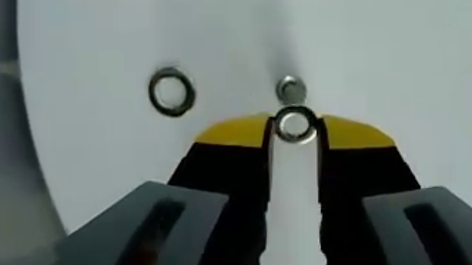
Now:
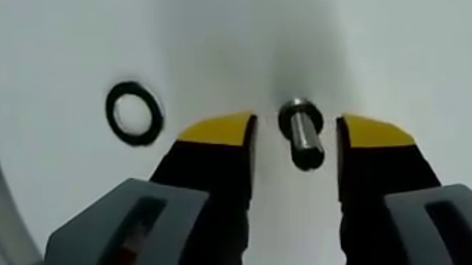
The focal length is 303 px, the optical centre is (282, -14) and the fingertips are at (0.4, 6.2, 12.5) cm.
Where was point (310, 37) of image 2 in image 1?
[303, 46]
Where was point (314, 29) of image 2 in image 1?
[305, 39]
